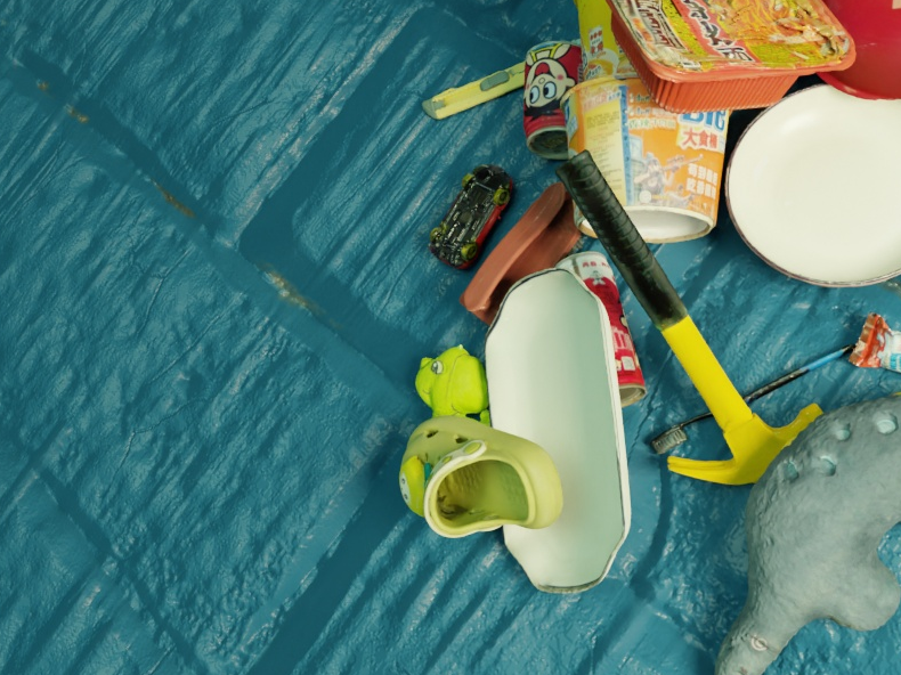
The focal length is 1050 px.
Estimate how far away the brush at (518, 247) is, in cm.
95.2
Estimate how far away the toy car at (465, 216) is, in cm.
100.7
